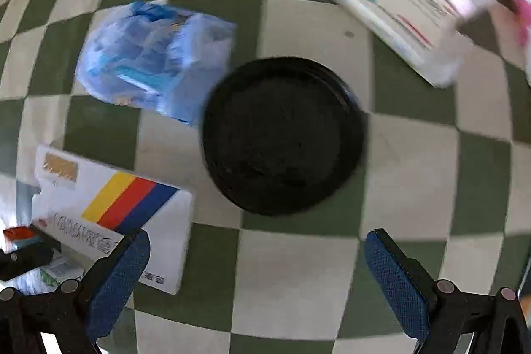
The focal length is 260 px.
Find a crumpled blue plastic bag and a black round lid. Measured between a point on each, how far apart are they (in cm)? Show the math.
Crumpled blue plastic bag: pixel (157, 55), depth ~ 16.7 cm
Black round lid: pixel (283, 135), depth ~ 17.4 cm
Difference across the image ~ 10.7 cm
Depth difference = 17.4 - 16.7 = 0.7 cm
Total distance = sqrt(difference across the image**2 + depth difference**2) = sqrt(10.7**2 + 0.7**2) = 10.7 cm
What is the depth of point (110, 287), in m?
0.069
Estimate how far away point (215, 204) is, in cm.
18.1
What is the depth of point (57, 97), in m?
0.197
